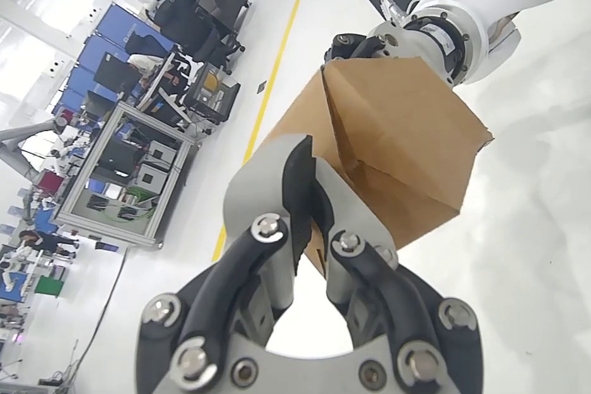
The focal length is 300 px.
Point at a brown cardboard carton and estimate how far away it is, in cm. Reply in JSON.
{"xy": [386, 123], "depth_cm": 12.9}
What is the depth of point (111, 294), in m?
3.353
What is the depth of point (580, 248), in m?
0.292
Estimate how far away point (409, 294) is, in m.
0.072
